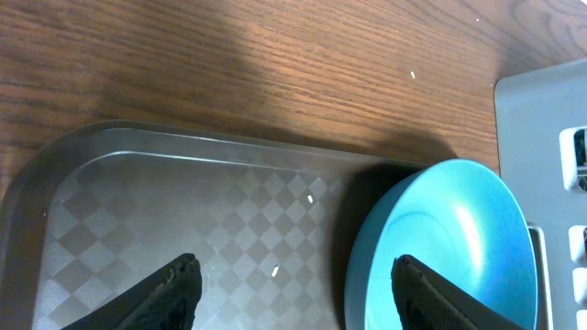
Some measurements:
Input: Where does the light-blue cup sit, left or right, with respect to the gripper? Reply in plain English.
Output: Right.
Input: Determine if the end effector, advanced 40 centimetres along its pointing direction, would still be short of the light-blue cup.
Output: no
